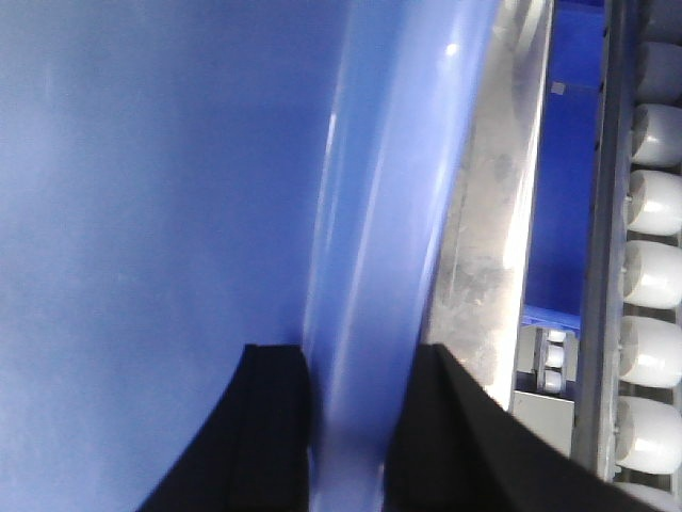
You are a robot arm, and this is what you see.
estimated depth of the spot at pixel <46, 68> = 15.5 centimeters
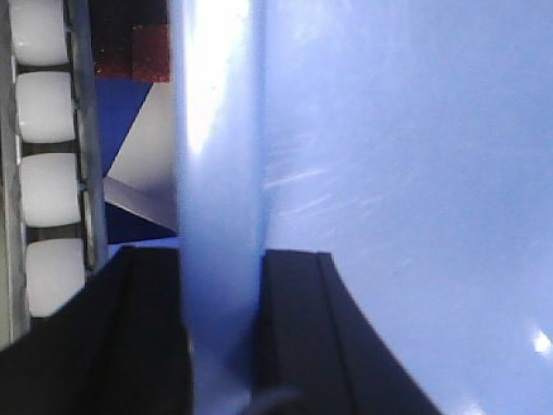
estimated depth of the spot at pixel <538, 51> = 20.1 centimeters
